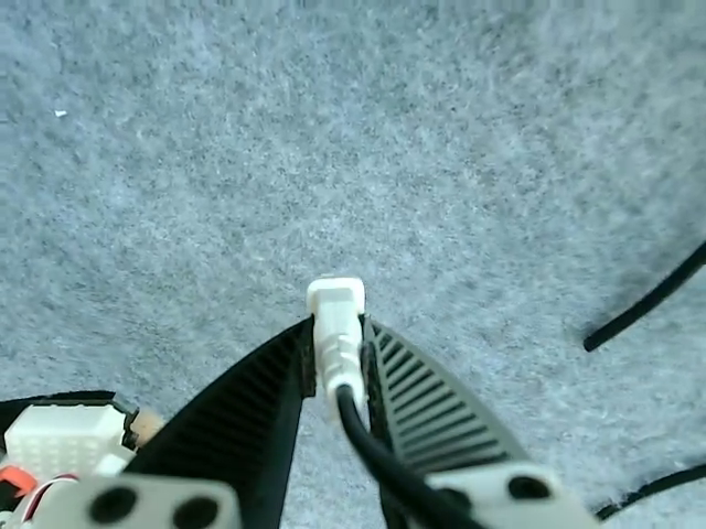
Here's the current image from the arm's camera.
Prompt: What is the depth value of the spot at (481, 452)? Tell me briefly.
Response: About 8.5 centimeters from the camera.

Prompt: What is the depth value of the spot at (403, 462)? Tell me briefly.
Response: About 8.4 centimeters from the camera.

Prompt: What is the depth value of the spot at (594, 455)? Tell me briefly.
Response: About 20.6 centimeters from the camera.

Prompt: What is the depth value of the spot at (495, 241)? Tell me briefly.
Response: About 15.4 centimeters from the camera.

